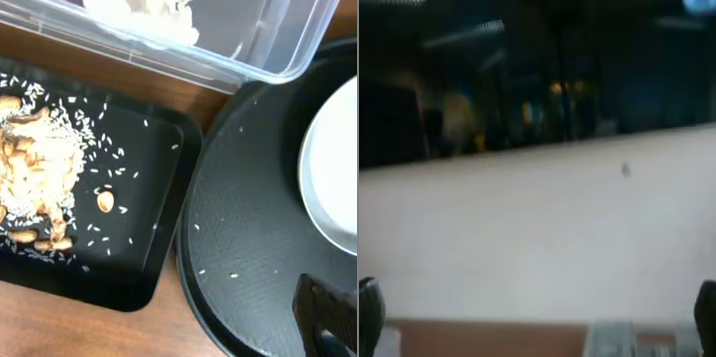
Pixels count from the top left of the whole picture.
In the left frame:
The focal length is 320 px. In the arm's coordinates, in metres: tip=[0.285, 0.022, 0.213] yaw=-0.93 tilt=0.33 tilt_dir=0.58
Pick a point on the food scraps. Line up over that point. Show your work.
Food scraps: at (21, 170)
Spot straight below the gripper: (134, 184)
Error right in the picture ≈ -0.106 m
Error up in the picture ≈ 0.014 m
Picture right, in the arm's axes = (cos(yaw), sin(yaw)) = (cos(-0.93), sin(-0.93)) = (0.598, -0.802)
Picture up, in the arm's axes = (-sin(yaw), cos(yaw)) = (0.802, 0.598)
Move = error right × picture right + error up × picture up = -0.106 × (0.598, -0.802) + 0.014 × (0.802, 0.598) = (-0.052, 0.093) m
Goal = tip + move = (0.285, 0.022) + (-0.052, 0.093) = (0.233, 0.115) m
Distance to move = √((-0.052)² + 0.093²) = 0.107 m
Lined up before moving (within 0.02 m)? 0.107 ≥ 0.02, so no
